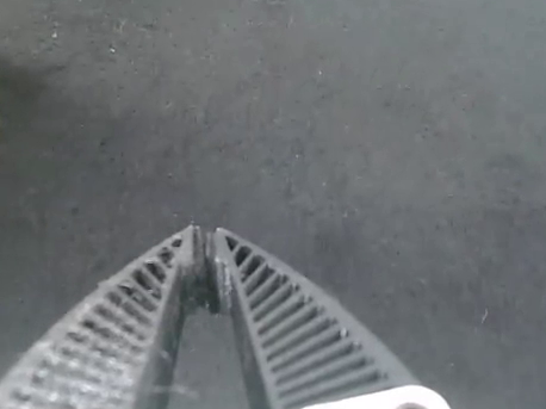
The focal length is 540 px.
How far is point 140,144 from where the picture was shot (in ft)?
0.68

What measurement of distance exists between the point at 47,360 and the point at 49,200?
120 mm

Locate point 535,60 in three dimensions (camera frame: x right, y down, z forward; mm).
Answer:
(109, -60, 227)

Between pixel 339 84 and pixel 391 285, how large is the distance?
3.31 inches

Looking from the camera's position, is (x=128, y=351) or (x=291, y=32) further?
(x=291, y=32)

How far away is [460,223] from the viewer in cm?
19.9

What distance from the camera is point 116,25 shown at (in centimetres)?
23.1

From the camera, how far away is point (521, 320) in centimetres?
18.6

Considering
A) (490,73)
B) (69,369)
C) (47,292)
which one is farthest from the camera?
(490,73)

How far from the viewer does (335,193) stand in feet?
0.66

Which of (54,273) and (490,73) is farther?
(490,73)

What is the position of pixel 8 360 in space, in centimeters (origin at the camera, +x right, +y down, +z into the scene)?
(-8.4, 5.0, 17.3)

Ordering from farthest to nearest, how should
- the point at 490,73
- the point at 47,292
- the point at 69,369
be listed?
the point at 490,73, the point at 47,292, the point at 69,369

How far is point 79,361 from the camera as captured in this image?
89 mm

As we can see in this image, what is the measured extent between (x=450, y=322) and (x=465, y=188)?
50 millimetres

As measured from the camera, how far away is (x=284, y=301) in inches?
4.26

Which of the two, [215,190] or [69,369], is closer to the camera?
[69,369]

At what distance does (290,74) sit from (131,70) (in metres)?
0.07

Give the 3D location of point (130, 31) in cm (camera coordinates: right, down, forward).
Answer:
(-6.2, -7.5, 23.0)

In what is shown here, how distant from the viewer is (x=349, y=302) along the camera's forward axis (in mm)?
186

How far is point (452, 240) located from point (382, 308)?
0.120 feet

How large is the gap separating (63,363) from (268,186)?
0.12m

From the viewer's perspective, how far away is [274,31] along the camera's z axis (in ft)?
0.76
